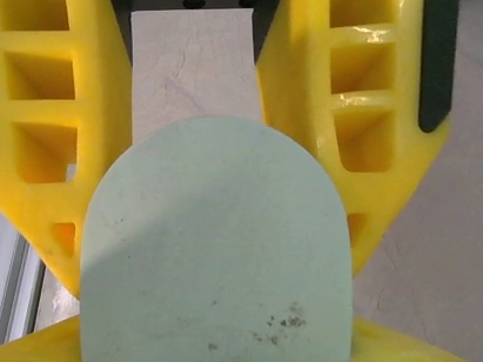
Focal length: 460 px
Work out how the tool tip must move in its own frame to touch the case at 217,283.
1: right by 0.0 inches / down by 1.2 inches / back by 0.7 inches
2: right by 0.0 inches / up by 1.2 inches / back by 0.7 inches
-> 2
